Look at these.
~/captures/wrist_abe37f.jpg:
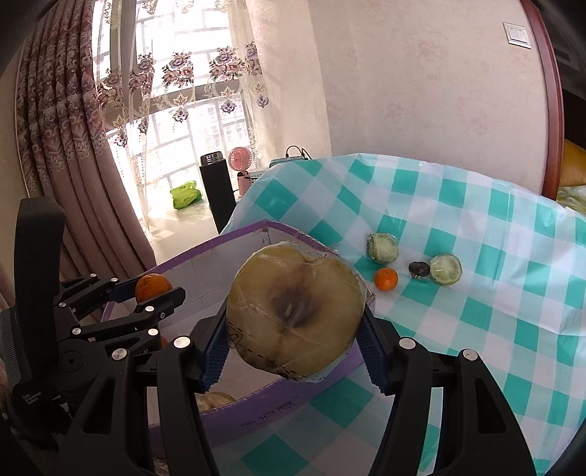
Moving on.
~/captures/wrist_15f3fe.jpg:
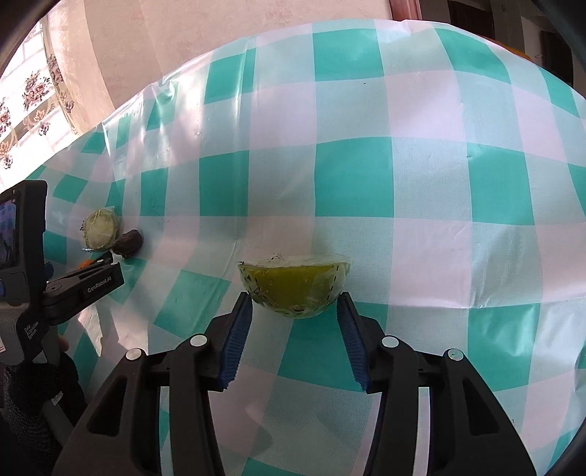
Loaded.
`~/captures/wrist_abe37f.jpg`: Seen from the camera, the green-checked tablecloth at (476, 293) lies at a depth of 0.29 meters.
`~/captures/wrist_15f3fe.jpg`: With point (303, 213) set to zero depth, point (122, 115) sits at 0.08 meters.
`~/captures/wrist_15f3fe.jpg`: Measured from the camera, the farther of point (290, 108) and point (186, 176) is point (186, 176).
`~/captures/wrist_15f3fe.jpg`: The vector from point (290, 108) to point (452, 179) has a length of 0.13 meters.
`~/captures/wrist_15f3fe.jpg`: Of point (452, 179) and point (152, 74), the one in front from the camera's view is point (452, 179).
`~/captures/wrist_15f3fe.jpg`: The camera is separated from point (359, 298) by 0.14 meters.
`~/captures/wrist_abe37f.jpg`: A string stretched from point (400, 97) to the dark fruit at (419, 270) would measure 0.72 meters.
